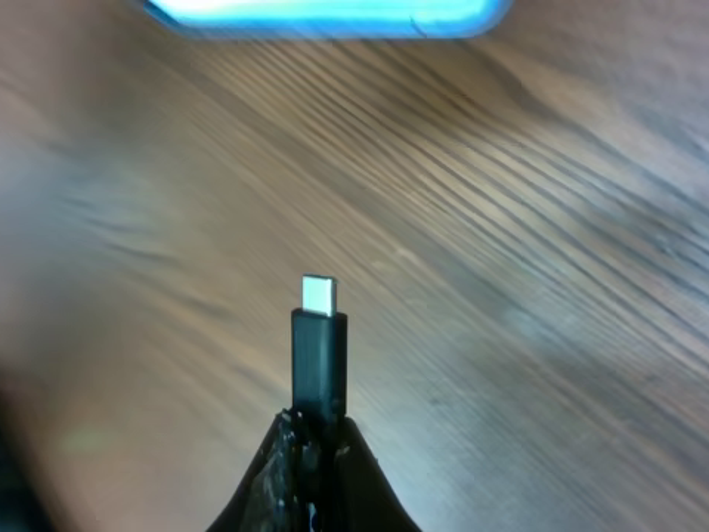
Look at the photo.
Q: Need depth of the point at (414, 220) from the camera. (in centimeters) No need to be exact.
A: It's 19 cm away.
Q: Which is farther from the spot the photo was taken from, the point at (110, 80) or the point at (415, 126)?
A: The point at (110, 80) is deeper.
Q: What is the distance between the camera and the point at (491, 445), in centimeters? No need to be exact.
A: 18 cm from the camera.
Q: Need to know if the point at (457, 207) is further from the camera than the point at (120, 197).
A: no
Q: How far off is the point at (396, 229) from whoever took this picture, in centimeters? No need to be exact.
A: 20 cm, roughly.
